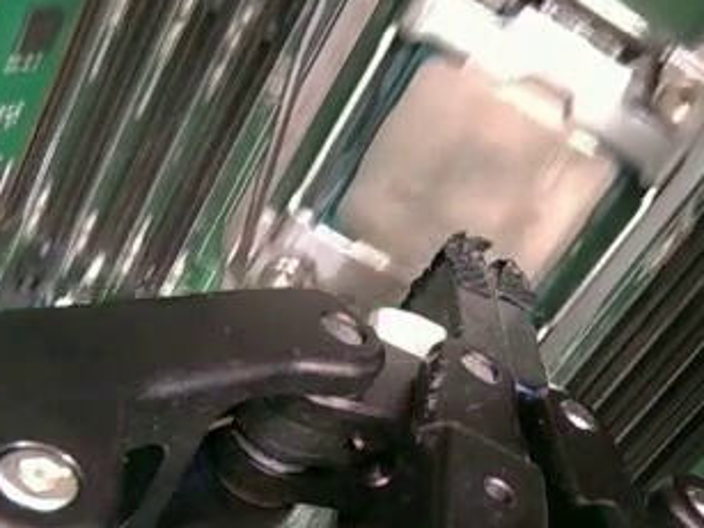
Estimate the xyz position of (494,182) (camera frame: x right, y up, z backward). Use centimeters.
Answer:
(2.7, 1.5, -17.3)

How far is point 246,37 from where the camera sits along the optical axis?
0.559ft

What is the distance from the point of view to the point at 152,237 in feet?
0.619

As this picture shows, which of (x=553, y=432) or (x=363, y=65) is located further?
(x=363, y=65)

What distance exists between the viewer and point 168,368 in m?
0.090

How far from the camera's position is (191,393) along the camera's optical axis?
0.298 feet

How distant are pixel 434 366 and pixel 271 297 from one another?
0.023 meters

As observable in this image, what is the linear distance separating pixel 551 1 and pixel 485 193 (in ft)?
0.118

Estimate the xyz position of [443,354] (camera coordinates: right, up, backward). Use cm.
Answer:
(1.2, -1.2, -12.0)

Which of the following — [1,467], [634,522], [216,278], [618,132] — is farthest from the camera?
[216,278]

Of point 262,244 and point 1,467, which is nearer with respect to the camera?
point 1,467

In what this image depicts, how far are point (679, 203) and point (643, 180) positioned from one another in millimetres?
11

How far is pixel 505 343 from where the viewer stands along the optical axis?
0.136m

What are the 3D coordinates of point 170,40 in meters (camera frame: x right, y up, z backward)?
(-0.032, 0.040, -0.171)

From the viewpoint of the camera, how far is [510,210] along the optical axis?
0.575 ft

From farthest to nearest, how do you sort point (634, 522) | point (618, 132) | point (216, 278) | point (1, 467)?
point (216, 278)
point (618, 132)
point (634, 522)
point (1, 467)

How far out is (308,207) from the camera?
18.1 cm

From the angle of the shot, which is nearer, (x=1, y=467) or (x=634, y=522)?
(x=1, y=467)

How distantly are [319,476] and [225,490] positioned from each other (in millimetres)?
11

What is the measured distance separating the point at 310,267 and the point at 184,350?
9.1 centimetres

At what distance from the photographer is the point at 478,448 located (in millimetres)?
96

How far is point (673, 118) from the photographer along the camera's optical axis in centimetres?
16.8

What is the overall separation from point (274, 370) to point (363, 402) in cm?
1.5
